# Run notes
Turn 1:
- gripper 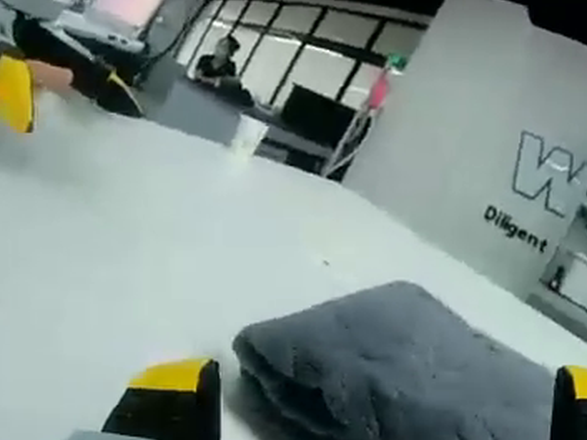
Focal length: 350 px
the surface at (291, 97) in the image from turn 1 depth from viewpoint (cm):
409.2
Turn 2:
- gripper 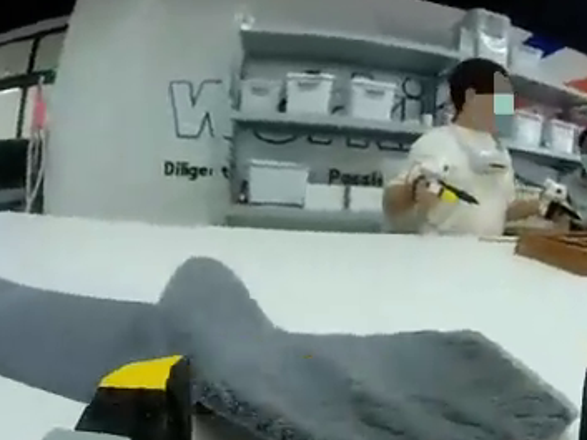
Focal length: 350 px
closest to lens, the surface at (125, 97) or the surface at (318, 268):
surface at (318, 268)
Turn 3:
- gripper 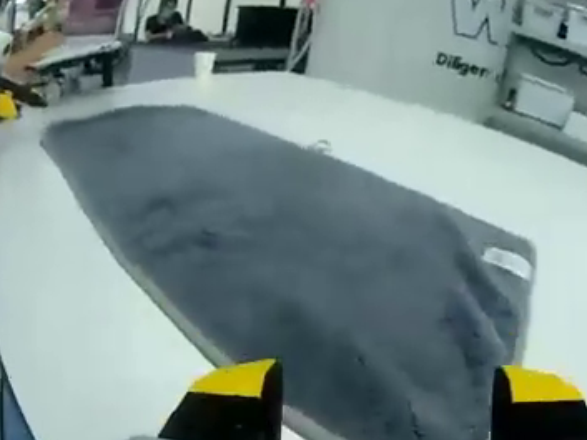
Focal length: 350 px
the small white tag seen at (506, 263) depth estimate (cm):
30.4
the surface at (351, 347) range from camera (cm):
21.4
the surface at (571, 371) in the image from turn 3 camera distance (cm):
19.1
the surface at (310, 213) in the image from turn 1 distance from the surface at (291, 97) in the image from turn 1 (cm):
376.5
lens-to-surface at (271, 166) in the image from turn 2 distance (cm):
224.9
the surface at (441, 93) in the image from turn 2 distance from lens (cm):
253.7
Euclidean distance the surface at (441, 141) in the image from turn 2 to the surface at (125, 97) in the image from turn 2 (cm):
244.3
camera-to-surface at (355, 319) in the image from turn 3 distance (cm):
23.6
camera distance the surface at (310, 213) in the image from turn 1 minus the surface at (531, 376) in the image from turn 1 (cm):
44.8
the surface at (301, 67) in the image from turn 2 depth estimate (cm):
250.2
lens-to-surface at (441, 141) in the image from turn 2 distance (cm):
114.4
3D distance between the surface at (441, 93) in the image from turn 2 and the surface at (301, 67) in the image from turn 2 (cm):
114.7
